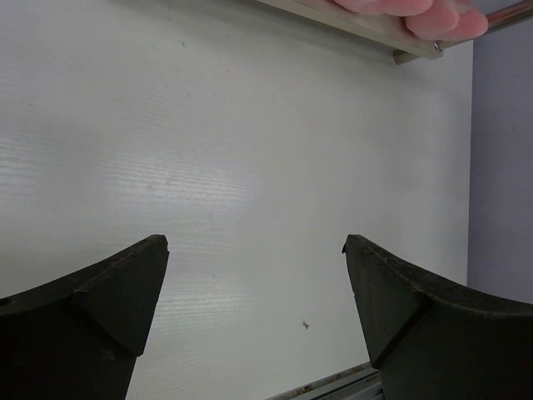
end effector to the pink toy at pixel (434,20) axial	31.3 cm.
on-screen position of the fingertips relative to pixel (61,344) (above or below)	Above.
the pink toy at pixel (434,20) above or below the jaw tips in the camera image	Above.
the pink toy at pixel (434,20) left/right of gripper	Right.
